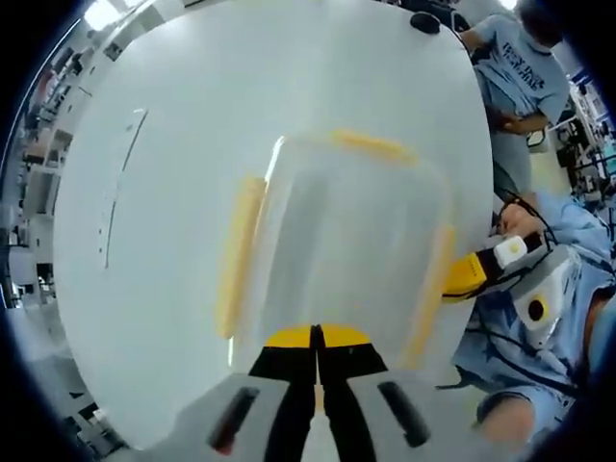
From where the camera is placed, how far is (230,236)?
0.202m

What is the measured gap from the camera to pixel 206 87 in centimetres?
21.6

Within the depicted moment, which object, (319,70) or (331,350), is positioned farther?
(319,70)

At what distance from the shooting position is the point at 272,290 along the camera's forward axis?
0.198m

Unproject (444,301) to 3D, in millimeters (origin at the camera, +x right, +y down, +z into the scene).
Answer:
(150, 82, 186)

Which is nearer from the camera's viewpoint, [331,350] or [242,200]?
[331,350]

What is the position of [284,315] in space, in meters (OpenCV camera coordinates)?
(-0.029, 0.088, 0.196)

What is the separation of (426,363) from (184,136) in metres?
0.432

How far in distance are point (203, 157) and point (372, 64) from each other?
263 mm

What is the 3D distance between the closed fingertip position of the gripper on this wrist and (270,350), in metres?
0.053

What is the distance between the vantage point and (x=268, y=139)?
20.6 cm

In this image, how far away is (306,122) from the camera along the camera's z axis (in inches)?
8.07

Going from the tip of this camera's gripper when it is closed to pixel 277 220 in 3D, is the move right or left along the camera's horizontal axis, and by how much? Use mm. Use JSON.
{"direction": "left", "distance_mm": 33}

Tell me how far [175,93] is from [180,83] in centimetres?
2.5

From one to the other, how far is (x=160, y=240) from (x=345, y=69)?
1.083ft

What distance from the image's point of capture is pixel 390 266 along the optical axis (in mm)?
193

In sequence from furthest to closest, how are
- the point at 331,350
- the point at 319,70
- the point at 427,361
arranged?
1. the point at 319,70
2. the point at 427,361
3. the point at 331,350

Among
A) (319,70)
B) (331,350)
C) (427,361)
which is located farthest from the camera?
(319,70)

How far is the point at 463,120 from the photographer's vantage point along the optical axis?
0.651 feet

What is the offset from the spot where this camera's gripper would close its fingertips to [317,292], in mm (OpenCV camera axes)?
(7, 11, 71)

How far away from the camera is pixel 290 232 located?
20.0 cm

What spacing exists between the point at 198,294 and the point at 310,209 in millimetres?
161

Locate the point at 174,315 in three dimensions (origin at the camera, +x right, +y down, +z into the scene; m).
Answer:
(-0.180, 0.111, 0.202)

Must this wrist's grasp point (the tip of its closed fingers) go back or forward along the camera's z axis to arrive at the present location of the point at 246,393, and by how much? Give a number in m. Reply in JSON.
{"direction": "back", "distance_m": 0.079}

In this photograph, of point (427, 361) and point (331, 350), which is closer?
point (331, 350)

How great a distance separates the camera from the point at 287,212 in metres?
0.201

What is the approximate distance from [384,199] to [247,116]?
0.605ft
